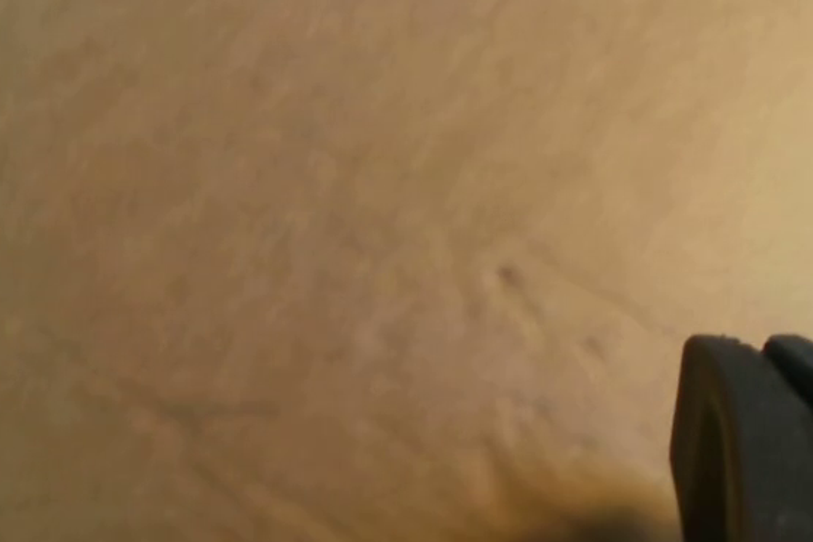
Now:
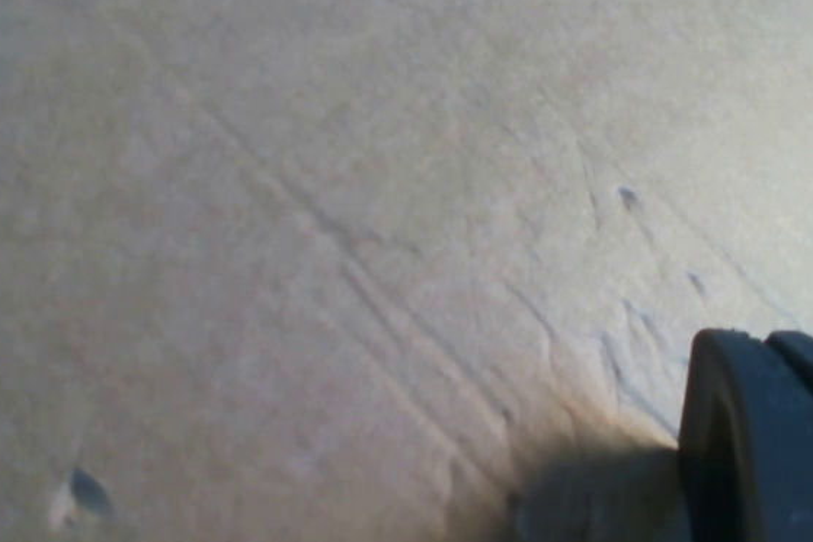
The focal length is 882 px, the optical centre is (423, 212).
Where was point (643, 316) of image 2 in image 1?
[534, 402]
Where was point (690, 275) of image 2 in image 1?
[584, 340]
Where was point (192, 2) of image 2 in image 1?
[11, 225]
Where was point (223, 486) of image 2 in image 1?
out of view
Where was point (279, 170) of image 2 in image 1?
[113, 372]
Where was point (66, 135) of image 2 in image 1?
out of view
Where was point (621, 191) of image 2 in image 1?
[498, 272]
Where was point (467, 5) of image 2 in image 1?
[311, 127]
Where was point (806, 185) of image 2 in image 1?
[714, 196]
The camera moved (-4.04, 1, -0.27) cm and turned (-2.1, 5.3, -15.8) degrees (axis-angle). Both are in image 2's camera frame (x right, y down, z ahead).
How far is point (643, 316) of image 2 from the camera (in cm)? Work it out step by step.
Same point in image 1: (534, 402)
Lens distortion: small
Without the rotation = (534, 402) rotated by (2.1, -5.3, 15.8) degrees = (402, 380)
Parallax in x = 402 - 643 = -241 px
Pixels from centre = 402 - 423 = -21 px
Depth = (focal length · move right - pixels from centre · move ahead) / parallax = (882 · (-4.04) - (-21) · (-0.27)) / (-241) = (-3563.28 - 5.67) / (-241) = -3568.95 / (-241) = 14.8 cm
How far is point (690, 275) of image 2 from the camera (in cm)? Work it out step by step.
Same point in image 1: (584, 340)
Lens distortion: small
Without the rotation = (584, 340) rotated by (2.1, -5.3, 15.8) degrees = (466, 334)
Parallax in x = 466 - 690 = -224 px
Pixels from centre = 466 - 423 = 43 px
Depth = (focal length · move right - pixels from centre · move ahead) / parallax = (882 · (-4.04) - 43 · (-0.27)) / (-224) = (-3563.28 - (-11.61)) / (-224) = -3551.67 / (-224) = 15.9 cm
